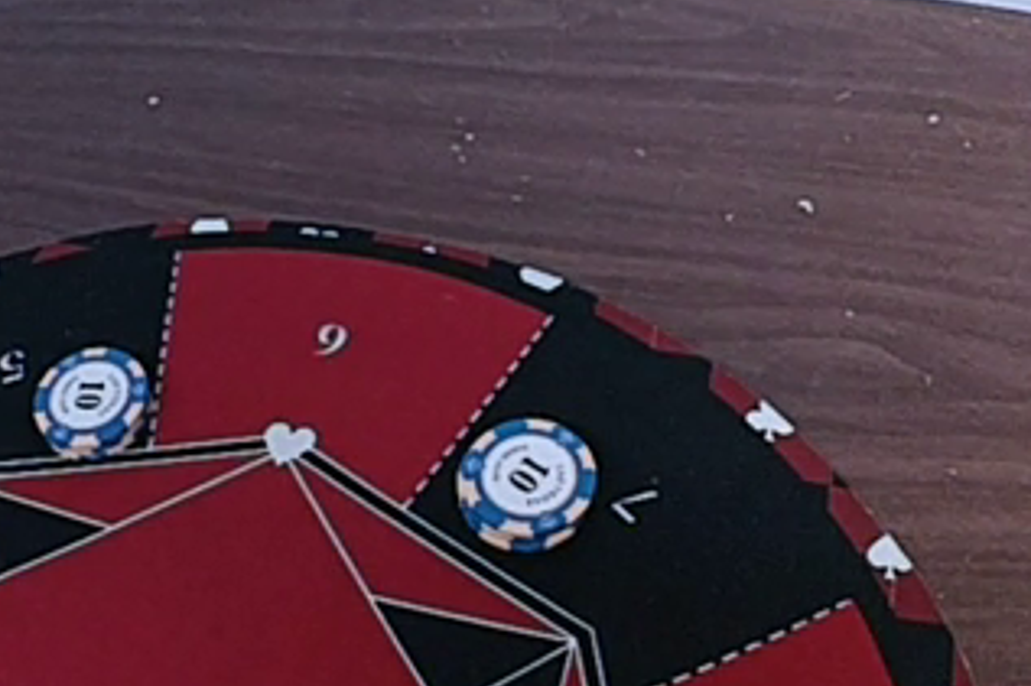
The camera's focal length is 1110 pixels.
What's the z-distance of the blue-and-white poker chip at pixel (525, 476) from the camera? Answer: 321 mm
What's the blue-and-white poker chip at pixel (525, 476)'s width? Answer: 41 mm
